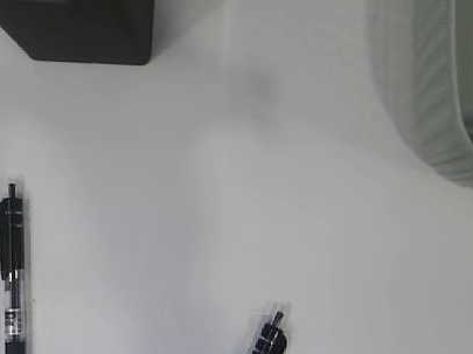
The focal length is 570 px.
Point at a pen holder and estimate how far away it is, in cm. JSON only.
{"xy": [75, 28], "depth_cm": 29.0}
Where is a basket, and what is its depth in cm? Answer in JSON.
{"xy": [436, 117], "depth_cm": 25.6}
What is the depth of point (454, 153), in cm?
26.2
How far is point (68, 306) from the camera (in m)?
0.345
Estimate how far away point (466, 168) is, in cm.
26.8
